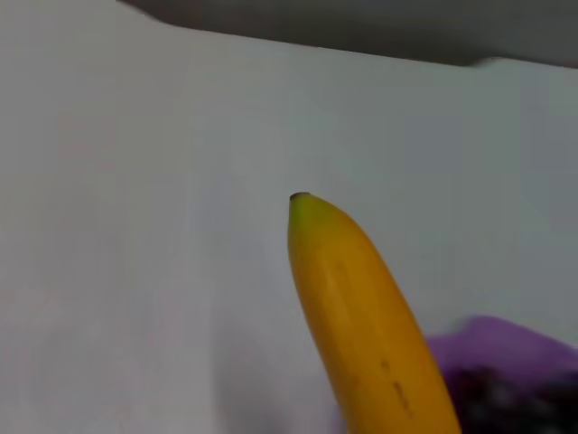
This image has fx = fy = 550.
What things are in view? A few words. Banana, blurry purple object with dark contents, dark gray edge, pale surface
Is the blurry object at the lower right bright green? No, the blurry object at the lower right is purple with a dark area.
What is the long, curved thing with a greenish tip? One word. Banana
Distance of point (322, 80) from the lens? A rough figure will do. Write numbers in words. forty-nine centimetres
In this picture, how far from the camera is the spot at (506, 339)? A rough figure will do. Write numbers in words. forty centimetres
